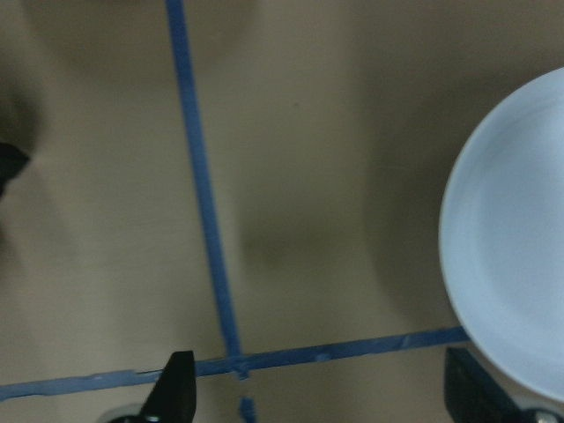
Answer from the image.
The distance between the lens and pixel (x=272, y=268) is 24.3 cm.
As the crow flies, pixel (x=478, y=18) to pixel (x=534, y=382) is 22.3 cm.
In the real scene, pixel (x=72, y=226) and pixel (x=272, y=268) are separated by 11.8 cm, point to point.
